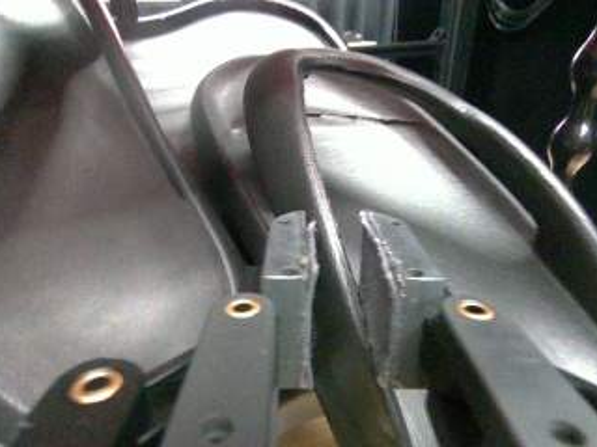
Give me the depth of the spot at (71, 274). I need it in inches. No need to be exact. ~5 inches
Range to the spot at (551, 99) in inches? No need to be exact. ~50 inches
Which sits further from the lens, the spot at (99, 34) or the spot at (137, 280)? the spot at (99, 34)
Camera distance of the spot at (463, 315) in inches? No need to be exact. ~3 inches
